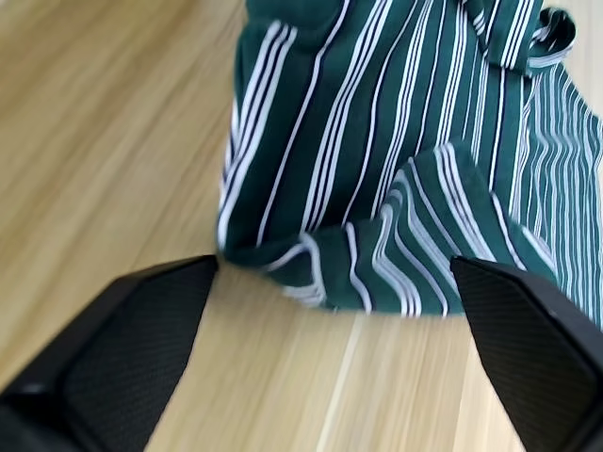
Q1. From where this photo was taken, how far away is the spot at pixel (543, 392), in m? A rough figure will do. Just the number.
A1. 0.06

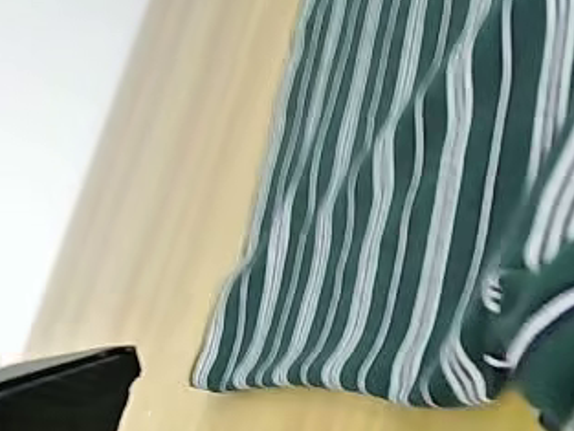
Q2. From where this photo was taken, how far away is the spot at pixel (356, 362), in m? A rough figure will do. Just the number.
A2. 0.18

